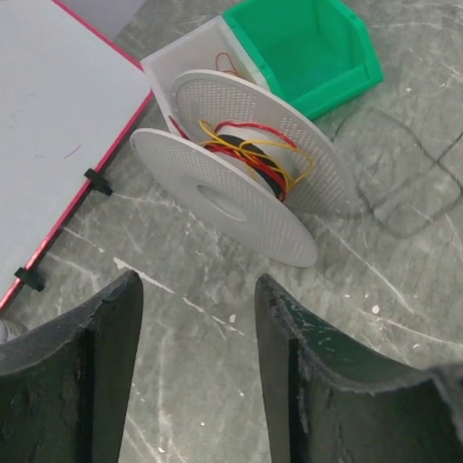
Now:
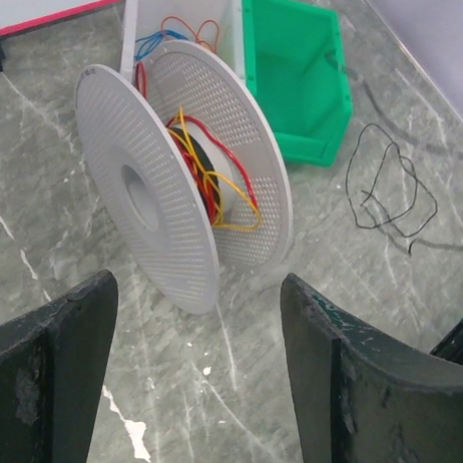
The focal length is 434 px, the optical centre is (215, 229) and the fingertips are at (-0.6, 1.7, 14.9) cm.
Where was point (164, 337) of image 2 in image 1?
[322, 301]
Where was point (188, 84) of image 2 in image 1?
[200, 103]
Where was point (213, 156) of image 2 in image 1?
[244, 134]
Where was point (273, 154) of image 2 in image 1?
[274, 102]
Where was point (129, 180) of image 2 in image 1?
[210, 195]
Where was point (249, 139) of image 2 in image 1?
[253, 104]
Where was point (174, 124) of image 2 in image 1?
[208, 136]
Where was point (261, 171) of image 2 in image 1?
[278, 119]
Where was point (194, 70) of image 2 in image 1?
[195, 91]
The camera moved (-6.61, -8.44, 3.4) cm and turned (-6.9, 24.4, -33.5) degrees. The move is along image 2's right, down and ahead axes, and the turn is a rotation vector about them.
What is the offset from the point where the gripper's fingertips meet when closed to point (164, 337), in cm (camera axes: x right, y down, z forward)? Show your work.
Match in image 1: (322, 301)
Lens distortion: small
Without the rotation = (322, 301) rotated by (6.9, -24.4, 33.5) degrees = (102, 244)
Parallax in y = 244 - 337 = -93 px
Pixels from centre = 244 - 229 = 15 px
Depth = (focal length · move down - pixels from centre · move ahead) / parallax = (434 · (-8.44) - 15 · 3.4) / (-93) = (-3662.96 - 51) / (-93) = -3713.96 / (-93) = 39.9 cm
Right of the camera = (x - centre x) · depth / focal length = (164 - 215) · 39.9 / 434 = -4.7 cm
Down from the camera = (y - centre y) · depth / focal length = (337 - 229) · 39.9 / 434 = 9.9 cm
Offset = (right, down, depth) - fingertips = (-4.7, 9.9, 39.9) - (-0.6, 1.7, 14.9) = (-4.1, 8.2, 25.0) cm
Is that point where the fingertips would close? no
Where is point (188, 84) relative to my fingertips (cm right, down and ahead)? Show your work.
Match in image 1: (200, 103)
Lens distortion: small
Without the rotation = (200, 103) rotated by (6.9, -24.4, 33.5) degrees = (109, -8)
Parallax in y = -8 - 84 = -92 px
Pixels from centre = -8 - 229 = -237 px
Depth = (focal length · move down - pixels from centre · move ahead) / parallax = (434 · (-8.44) - (-237) · 3.4) / (-92) = (-3662.96 - (-805.8)) / (-92) = -2857.16 / (-92) = 31.1 cm
Right of the camera = (x - centre x) · depth / focal length = (188 - 215) · 31.1 / 434 = -1.9 cm
Down from the camera = (y - centre y) · depth / focal length = (84 - 229) · 31.1 / 434 = -10.4 cm
Offset = (right, down, depth) - fingertips = (-1.9, -10.4, 31.1) - (-0.6, 1.7, 14.9) = (-1.3, -12.1, 16.2) cm
Is that point where the fingertips would close? no
